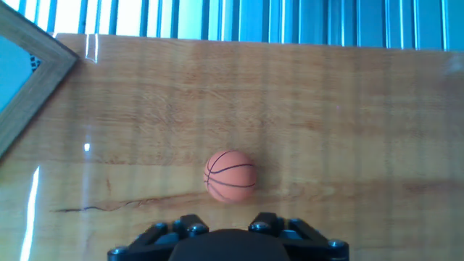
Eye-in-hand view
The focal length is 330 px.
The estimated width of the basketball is 5.8 cm.
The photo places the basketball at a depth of 34.8 cm.
